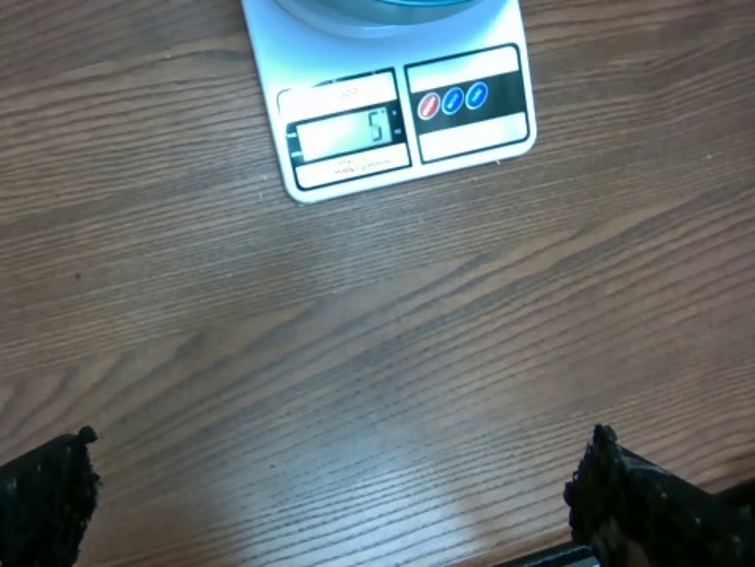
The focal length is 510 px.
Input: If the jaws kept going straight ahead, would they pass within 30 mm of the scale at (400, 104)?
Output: no
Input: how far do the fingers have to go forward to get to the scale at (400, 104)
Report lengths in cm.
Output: Around 23.5 cm to go.
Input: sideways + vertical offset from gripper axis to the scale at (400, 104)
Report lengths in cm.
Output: It's 3.2 cm to the right and 3.6 cm up.
